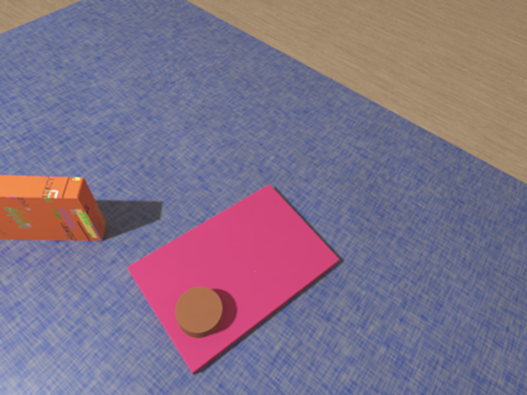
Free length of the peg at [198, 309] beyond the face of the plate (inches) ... 0.5 inches
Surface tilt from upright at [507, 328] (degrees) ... 90°
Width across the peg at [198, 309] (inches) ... 1.2 inches
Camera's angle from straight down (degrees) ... 35°
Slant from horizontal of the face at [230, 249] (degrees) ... 0°
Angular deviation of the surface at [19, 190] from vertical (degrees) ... 90°
